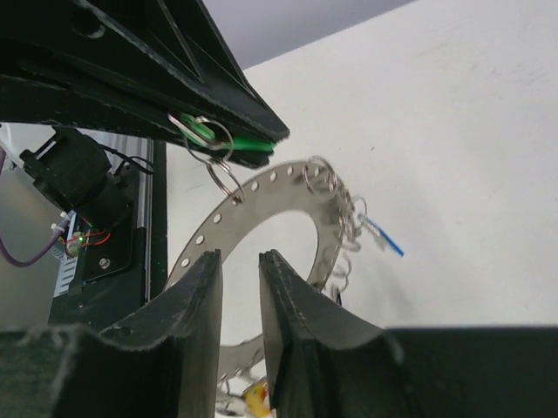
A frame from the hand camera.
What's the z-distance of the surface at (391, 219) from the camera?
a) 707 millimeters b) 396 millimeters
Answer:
b)
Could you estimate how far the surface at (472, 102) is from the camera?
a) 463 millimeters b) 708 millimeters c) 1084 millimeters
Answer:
a)
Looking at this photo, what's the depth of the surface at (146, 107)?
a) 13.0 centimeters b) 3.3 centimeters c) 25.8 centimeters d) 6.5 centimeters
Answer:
a)
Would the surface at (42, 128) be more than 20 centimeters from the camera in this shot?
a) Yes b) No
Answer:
a)
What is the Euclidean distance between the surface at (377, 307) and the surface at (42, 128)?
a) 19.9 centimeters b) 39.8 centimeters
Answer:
b)
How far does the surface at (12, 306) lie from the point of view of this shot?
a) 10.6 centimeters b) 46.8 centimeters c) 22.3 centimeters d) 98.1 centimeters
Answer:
b)
